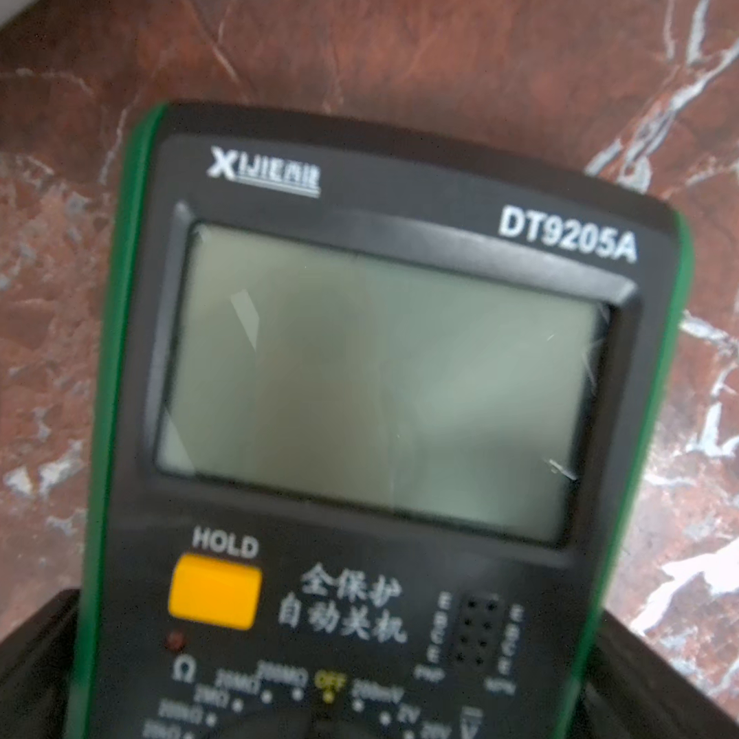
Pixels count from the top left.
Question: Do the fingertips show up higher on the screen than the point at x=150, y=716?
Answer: Yes.

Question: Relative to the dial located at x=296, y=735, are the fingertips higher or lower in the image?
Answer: In the image, the fingertips appear higher than the dial located at x=296, y=735.

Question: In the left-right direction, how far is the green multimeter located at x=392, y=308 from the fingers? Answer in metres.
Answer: 0.011m right, more or less.

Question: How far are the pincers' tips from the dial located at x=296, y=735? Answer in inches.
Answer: 1.1in.

